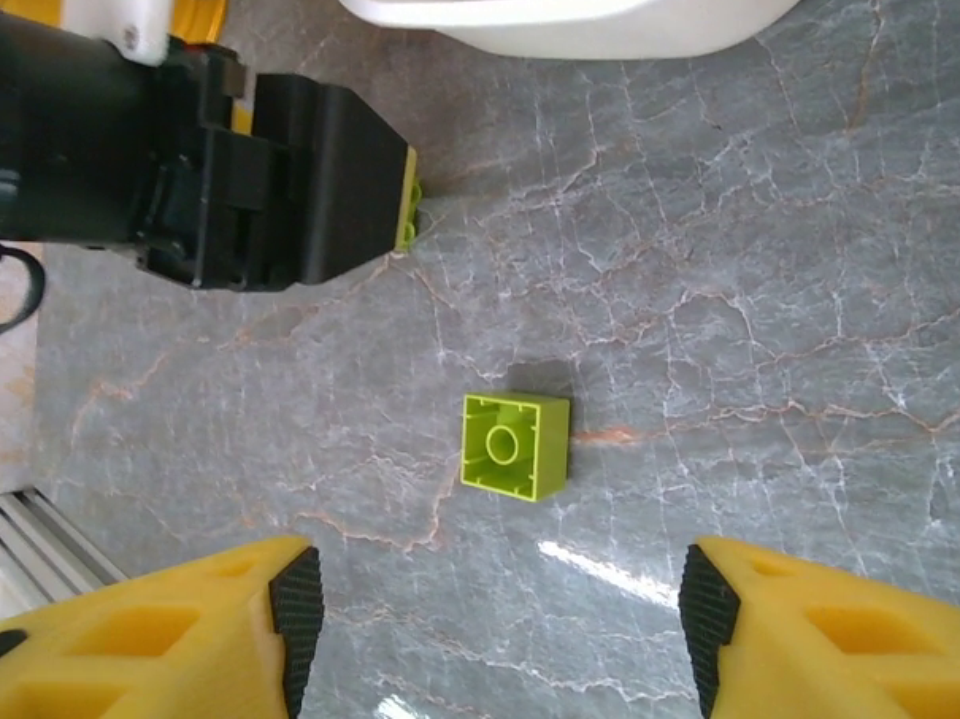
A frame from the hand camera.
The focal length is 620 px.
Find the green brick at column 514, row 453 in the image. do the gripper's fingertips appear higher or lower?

Lower

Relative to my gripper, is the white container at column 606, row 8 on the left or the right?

Right

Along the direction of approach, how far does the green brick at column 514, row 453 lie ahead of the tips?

Approximately 103mm

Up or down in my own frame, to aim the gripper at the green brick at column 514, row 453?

Down

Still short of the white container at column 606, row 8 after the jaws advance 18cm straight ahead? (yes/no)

No

